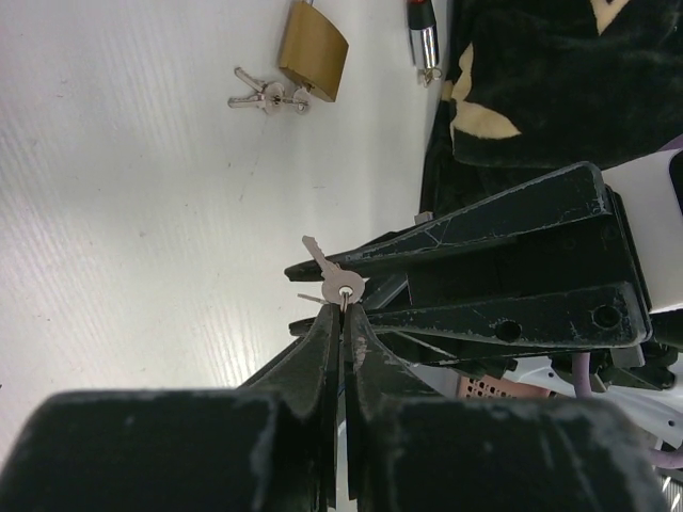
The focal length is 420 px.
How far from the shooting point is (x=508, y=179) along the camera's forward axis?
49.5 cm

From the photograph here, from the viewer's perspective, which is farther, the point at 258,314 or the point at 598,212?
the point at 258,314

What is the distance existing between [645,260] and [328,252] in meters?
0.264

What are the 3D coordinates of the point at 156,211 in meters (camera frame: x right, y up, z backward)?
(-0.108, 0.024, -0.233)

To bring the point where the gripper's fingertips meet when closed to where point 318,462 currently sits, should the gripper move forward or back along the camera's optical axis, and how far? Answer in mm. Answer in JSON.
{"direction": "back", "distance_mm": 91}

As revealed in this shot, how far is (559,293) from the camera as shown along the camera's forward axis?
0.149 metres

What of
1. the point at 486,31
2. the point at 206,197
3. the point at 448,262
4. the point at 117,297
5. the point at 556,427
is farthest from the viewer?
the point at 486,31

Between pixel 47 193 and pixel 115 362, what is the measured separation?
10.2 centimetres

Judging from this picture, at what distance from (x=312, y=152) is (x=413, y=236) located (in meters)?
0.190

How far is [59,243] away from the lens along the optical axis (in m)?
0.195

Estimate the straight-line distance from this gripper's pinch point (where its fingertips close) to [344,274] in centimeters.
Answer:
1.2

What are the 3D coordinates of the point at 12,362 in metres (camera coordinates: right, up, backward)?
(-0.157, -0.050, -0.192)

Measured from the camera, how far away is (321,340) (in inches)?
4.14

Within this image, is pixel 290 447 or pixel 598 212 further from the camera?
pixel 598 212

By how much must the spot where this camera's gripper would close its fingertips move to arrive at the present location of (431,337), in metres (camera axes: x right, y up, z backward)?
(0.039, -0.017, -0.033)

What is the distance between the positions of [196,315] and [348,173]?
183mm

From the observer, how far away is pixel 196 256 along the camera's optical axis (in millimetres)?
263

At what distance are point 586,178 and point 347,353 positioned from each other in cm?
11.2

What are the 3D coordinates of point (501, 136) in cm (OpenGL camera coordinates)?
(16.4, 12.8, -44.5)

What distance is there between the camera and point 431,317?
0.156 metres

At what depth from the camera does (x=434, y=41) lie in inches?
15.75

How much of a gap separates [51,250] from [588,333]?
23.0cm

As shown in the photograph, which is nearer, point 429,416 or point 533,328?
point 429,416

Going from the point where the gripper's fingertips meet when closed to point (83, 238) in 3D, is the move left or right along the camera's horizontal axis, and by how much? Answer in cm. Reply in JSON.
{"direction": "left", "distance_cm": 12.8}

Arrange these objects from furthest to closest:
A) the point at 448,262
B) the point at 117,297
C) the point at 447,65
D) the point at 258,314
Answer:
the point at 447,65 > the point at 258,314 > the point at 117,297 > the point at 448,262

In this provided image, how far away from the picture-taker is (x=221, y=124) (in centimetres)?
25.3

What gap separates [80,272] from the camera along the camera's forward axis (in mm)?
207
